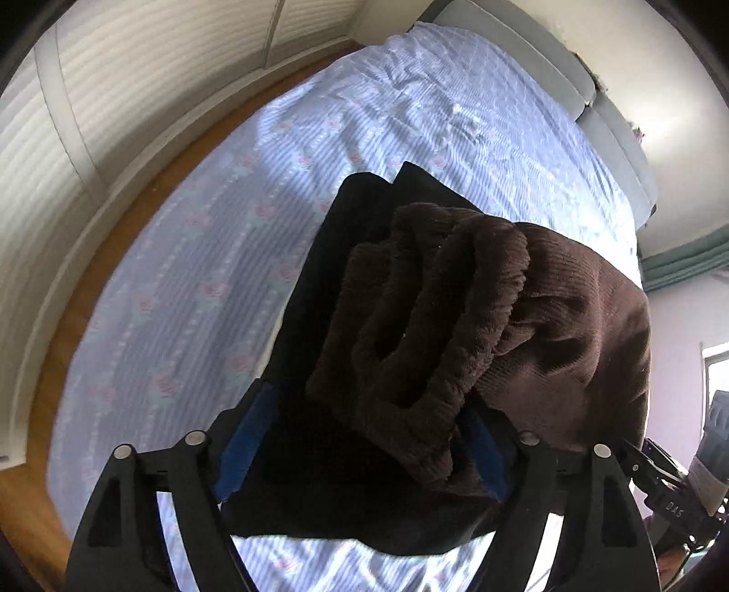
### Give a pixel on a folded black garment, and its distance along the optical axis in inches. Format: JSON
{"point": [328, 291], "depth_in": 6.4}

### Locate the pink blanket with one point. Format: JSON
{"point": null}

### Point to the folded brown ribbed pants, then give the depth in inches. Format: JSON
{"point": [437, 327], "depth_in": 4.0}

### Do you see a light blue patterned sheet anywhere? Format: JSON
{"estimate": true}

### dist pixel (x=516, y=371) to pixel (x=182, y=370)? I need it in inches. Format: JSON
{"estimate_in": 8.6}

